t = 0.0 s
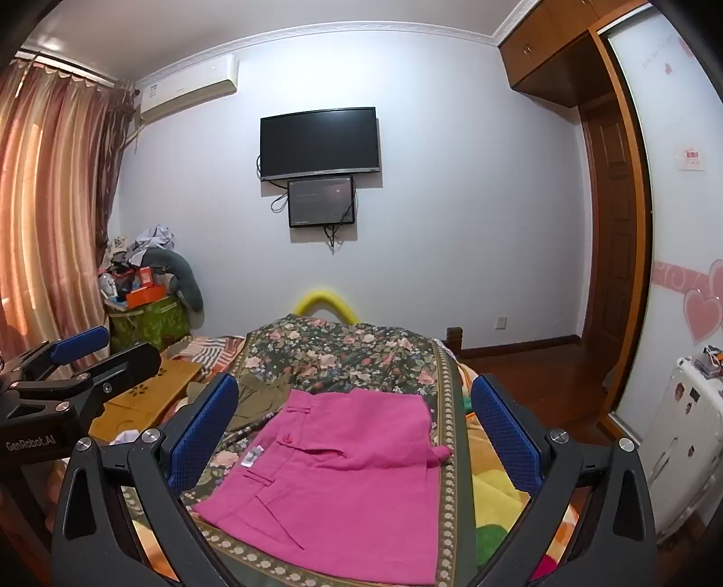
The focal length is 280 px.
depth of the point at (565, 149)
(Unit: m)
1.50 m
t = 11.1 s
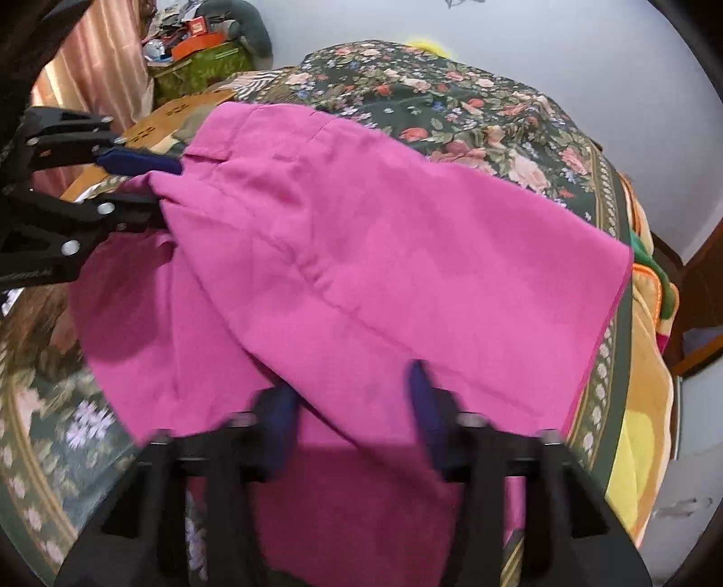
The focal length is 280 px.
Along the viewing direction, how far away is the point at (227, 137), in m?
0.17 m
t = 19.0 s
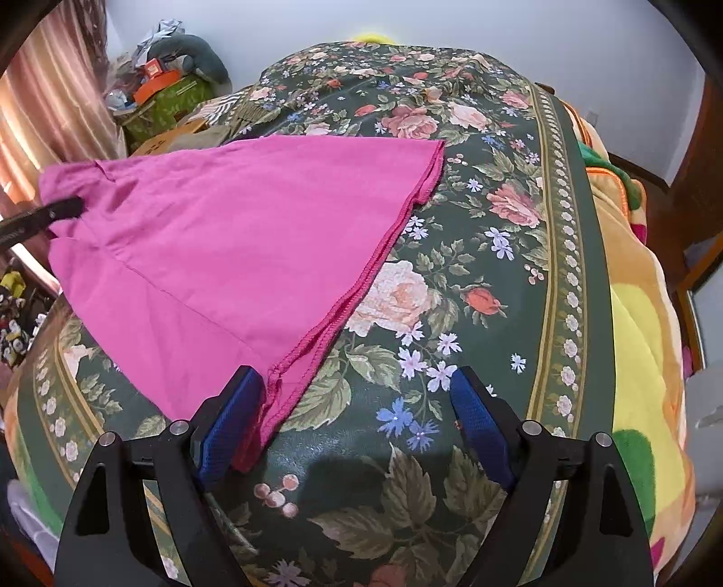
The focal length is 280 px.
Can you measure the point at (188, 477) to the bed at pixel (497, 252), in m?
0.19 m
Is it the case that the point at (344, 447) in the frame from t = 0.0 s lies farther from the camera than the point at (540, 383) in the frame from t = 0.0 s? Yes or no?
no
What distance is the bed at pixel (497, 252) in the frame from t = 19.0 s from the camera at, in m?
0.16 m
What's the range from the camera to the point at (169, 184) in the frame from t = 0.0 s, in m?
1.61 m
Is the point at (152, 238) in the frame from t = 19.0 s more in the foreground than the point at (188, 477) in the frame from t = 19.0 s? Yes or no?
no
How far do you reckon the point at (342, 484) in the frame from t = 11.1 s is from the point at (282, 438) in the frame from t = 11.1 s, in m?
0.04 m
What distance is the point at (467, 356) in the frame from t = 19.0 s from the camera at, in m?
0.13 m
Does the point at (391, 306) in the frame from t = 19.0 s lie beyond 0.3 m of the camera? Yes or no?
no
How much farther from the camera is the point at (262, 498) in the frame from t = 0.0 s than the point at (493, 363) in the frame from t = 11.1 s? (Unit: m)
0.19 m
